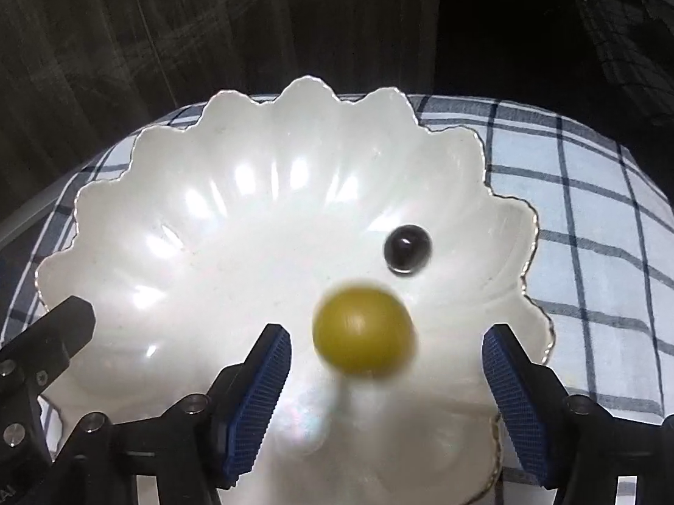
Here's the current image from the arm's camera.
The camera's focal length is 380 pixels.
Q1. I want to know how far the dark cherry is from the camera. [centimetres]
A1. 21.6 cm

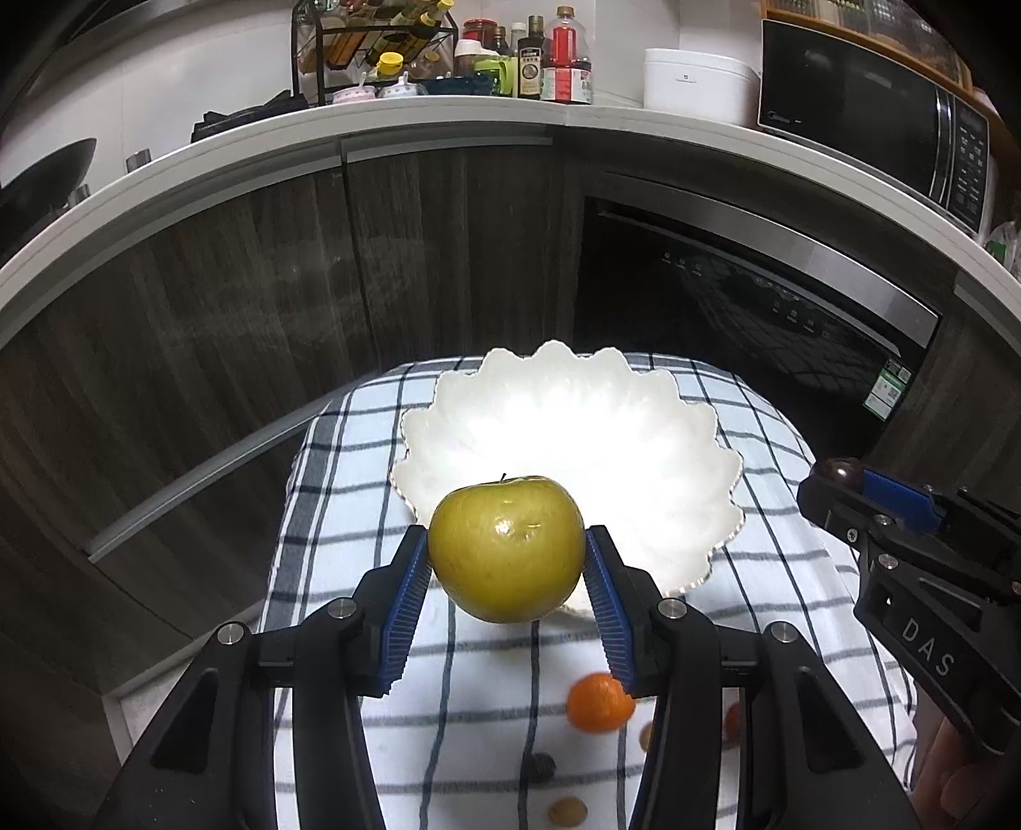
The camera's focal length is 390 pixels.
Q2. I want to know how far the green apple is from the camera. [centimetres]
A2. 9.8 cm

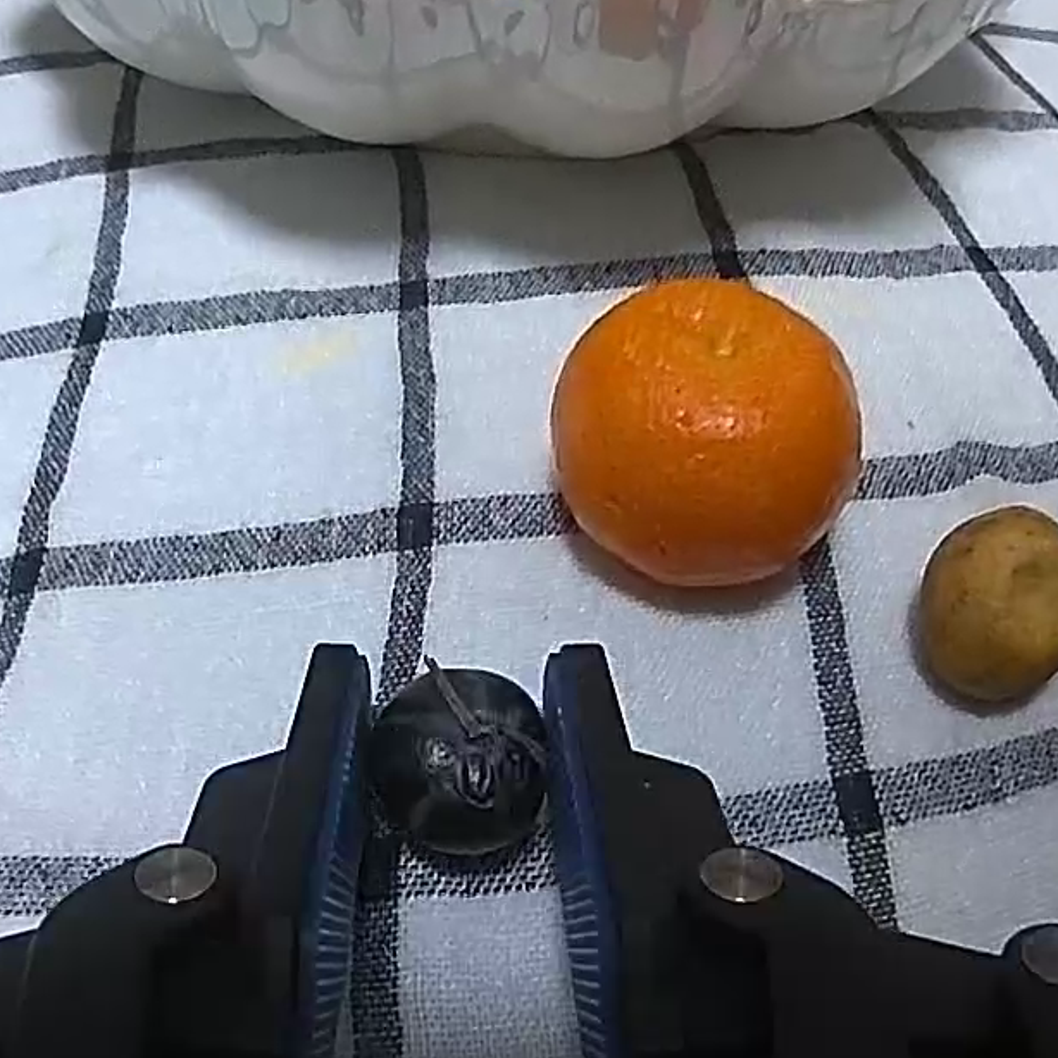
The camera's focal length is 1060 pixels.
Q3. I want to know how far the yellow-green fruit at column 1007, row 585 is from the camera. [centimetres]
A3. 12.7 cm

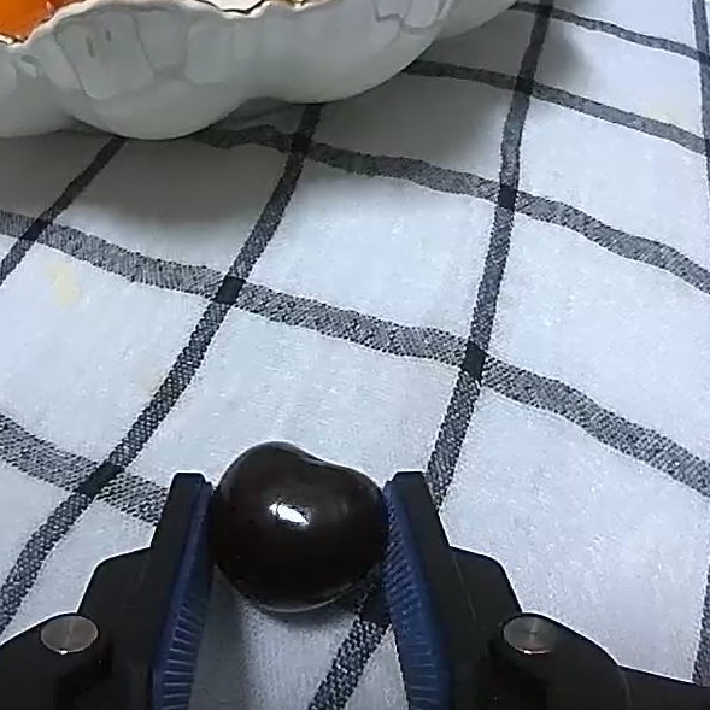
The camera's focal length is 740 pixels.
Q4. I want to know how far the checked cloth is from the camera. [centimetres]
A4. 16.5 cm

